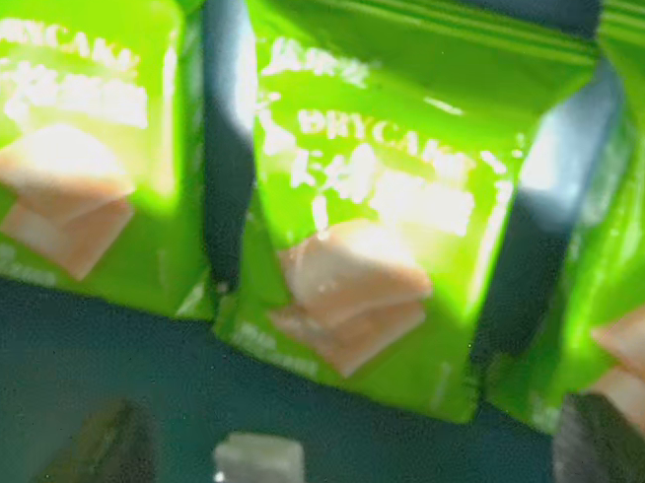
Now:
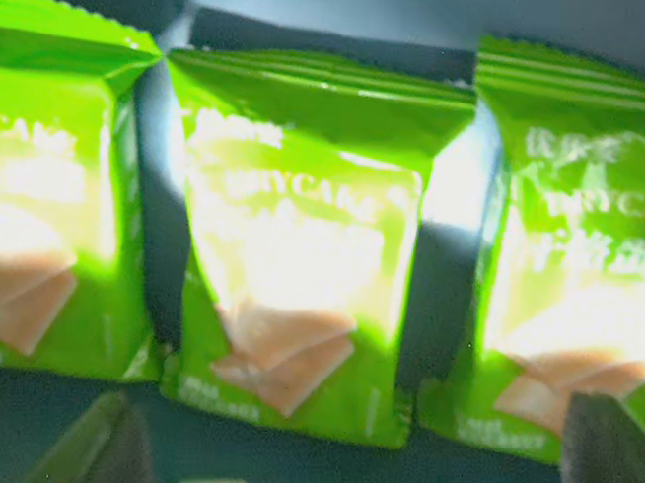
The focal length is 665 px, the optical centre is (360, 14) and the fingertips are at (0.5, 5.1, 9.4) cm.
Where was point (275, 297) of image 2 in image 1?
[344, 250]
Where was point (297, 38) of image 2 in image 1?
out of view
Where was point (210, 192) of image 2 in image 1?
[281, 130]
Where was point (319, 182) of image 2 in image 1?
[404, 131]
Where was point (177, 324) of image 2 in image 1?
[235, 267]
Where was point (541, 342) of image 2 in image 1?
[643, 335]
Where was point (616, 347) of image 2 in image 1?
out of view
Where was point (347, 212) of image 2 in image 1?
[432, 167]
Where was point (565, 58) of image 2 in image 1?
out of view
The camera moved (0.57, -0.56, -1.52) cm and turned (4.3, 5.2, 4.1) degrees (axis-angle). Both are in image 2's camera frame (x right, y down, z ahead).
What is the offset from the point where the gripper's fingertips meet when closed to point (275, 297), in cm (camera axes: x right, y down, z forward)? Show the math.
Same point in image 1: (344, 250)
Lens distortion: small
Without the rotation = (344, 250) rotated by (-4.3, -5.2, -4.1) degrees = (301, 312)
Disparity in x = 301 - 275 = 26 px
Pixels from centre = 301 - 360 = -59 px
Depth = (focal length × move right - pixels from centre × move ahead) / disparity = (665 × 0.57 - (-59) × (-1.52)) / 26 = (379.05 - 89.68) / 26 = 289.37 / 26 = 11.1 cm
Right of the camera ≈ -1.4 cm
Down from the camera ≈ 4.4 cm
From the fingertips = (right, down, depth) - fingertips = (-1.4, 4.4, 11.1) - (0.5, 5.1, 9.4) = (-1.9, -0.7, 1.7) cm
Would closing now pinch that exact spot? no
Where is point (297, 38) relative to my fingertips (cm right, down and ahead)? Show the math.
Same point in image 1: out of view, so can't triangulate
Estimated depth ≈ 11.5 cm
Right of the camera = (x - centre x) × depth / focal length = (297 - 360) × 11.5 / 665 = -1.1 cm
Down from the camera = (y - centre y) × depth / focal length = (38 - 14) × 11.5 / 665 = 0.4 cm
From the fingertips = (right, down, depth) - fingertips = (-1.1, 0.4, 11.5) - (0.5, 5.1, 9.4) = (-1.6, -4.7, 2.1) cm
Would closing now pinch that exact spot? no
